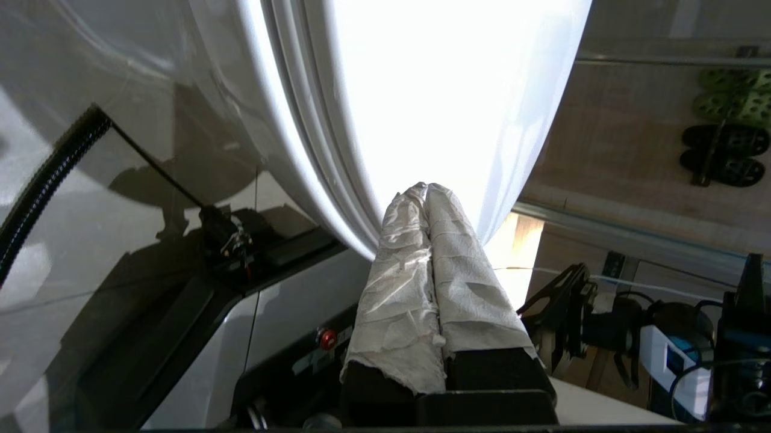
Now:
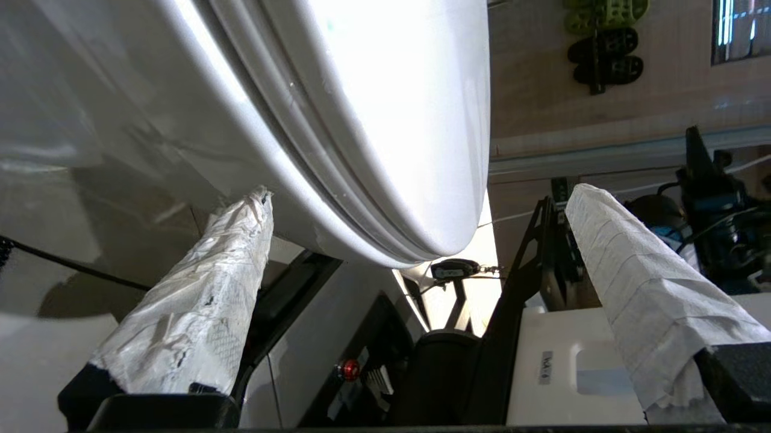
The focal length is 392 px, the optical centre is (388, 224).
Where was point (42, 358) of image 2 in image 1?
[99, 221]
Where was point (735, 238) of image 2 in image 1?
[759, 384]
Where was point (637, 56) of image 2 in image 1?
[760, 163]
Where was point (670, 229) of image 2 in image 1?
[690, 346]
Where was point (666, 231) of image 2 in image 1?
[685, 347]
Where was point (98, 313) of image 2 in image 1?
[151, 203]
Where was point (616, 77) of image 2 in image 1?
[727, 176]
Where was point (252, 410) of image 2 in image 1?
[226, 332]
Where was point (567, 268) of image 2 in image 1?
[570, 339]
